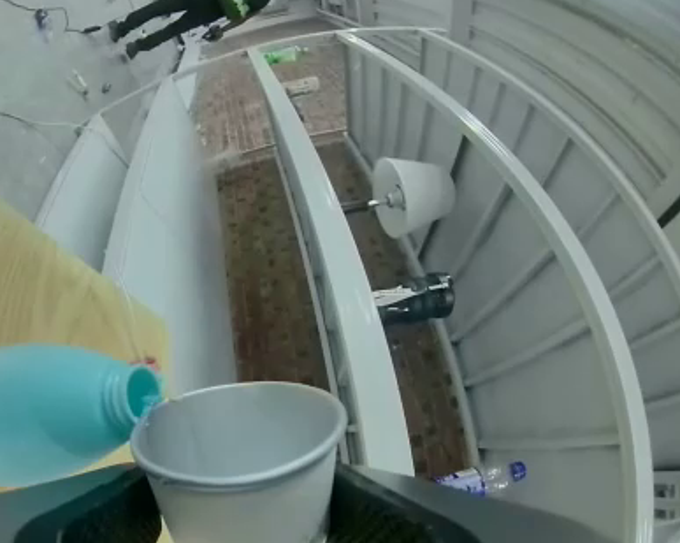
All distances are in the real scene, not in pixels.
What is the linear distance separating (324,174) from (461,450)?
95.1 cm

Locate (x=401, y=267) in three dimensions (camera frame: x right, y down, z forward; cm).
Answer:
(26.5, -1.8, 120.9)

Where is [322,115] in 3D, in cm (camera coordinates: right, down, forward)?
(-6.8, -112.8, 190.1)

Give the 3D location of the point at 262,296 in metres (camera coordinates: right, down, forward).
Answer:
(-0.324, 0.099, 1.105)

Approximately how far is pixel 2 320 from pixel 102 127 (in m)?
1.455

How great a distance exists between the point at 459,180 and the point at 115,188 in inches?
54.86

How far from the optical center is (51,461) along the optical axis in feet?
0.148

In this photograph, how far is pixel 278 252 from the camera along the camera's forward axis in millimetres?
1234

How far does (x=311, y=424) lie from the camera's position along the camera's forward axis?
0.284ft

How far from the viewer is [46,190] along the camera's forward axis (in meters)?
0.655

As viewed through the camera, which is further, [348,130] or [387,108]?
[348,130]

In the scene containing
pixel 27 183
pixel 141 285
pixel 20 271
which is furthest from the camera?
pixel 27 183

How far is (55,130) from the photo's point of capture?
29.25 inches

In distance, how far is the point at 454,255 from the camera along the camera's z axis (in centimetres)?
89.2

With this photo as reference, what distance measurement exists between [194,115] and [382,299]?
8.421 ft

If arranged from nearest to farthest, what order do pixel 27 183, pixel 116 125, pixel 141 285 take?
1. pixel 141 285
2. pixel 27 183
3. pixel 116 125

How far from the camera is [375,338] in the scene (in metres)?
0.332

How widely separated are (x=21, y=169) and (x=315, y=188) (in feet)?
3.699

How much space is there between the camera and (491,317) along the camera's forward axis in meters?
0.756

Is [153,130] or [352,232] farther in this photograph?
[352,232]

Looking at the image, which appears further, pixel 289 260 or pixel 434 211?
pixel 289 260

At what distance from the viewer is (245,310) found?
42.01 inches

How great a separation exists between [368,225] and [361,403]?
1.111 m
